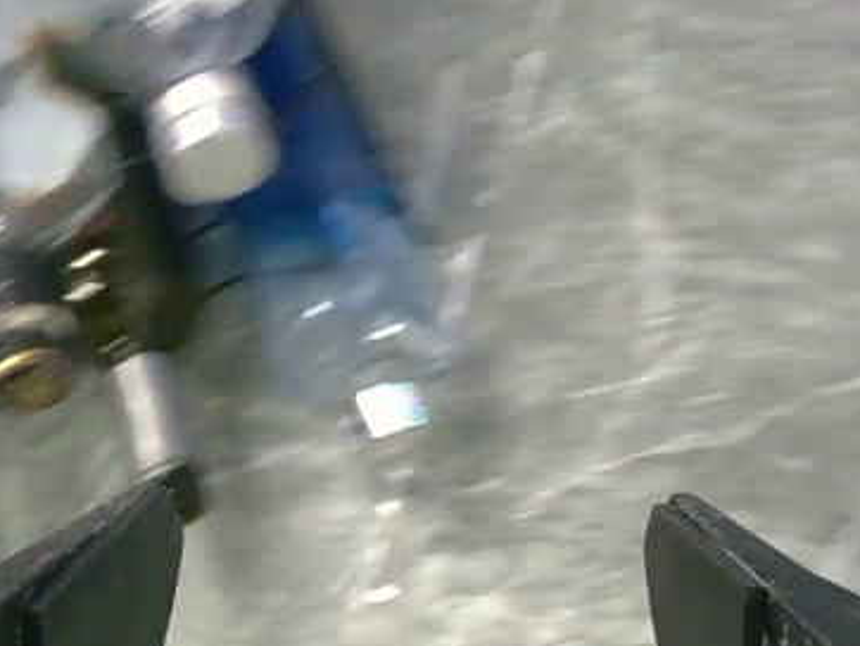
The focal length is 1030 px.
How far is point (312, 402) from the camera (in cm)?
44.7
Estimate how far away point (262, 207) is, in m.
0.444
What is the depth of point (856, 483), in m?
0.414
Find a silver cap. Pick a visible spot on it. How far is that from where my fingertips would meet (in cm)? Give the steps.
Where the fingertips would meet: at (411, 521), depth: about 14.9 cm
Silver cap: at (212, 141), depth: about 33.7 cm
Forward = object depth - fingertip depth = 33.7 - 14.9 = 18.8 cm
Right of the fingertips: about -7.2 cm
Down from the fingertips: about -10.1 cm
Straight-line distance = sqrt(forward^2 + right^2 + down^2) = sqrt(18.8^2 + (-7.2)^2 + (-10.1)^2) = 22.5 cm
